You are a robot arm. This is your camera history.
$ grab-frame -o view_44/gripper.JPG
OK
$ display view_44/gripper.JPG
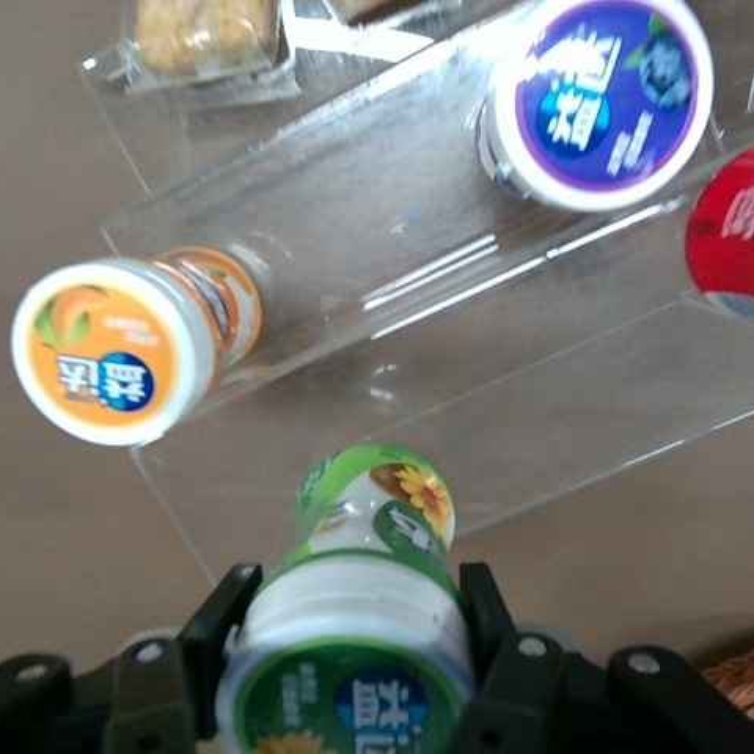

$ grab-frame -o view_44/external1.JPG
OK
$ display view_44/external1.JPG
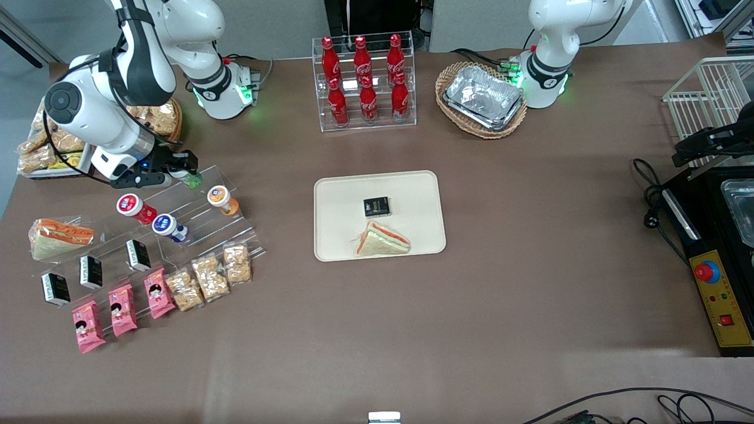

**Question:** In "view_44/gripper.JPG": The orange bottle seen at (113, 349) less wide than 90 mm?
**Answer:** yes

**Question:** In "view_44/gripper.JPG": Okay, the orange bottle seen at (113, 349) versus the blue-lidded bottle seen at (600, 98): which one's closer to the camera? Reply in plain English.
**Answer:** The blue-lidded bottle, I think.

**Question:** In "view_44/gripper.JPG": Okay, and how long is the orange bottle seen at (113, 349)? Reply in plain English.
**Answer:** About 90 mm.

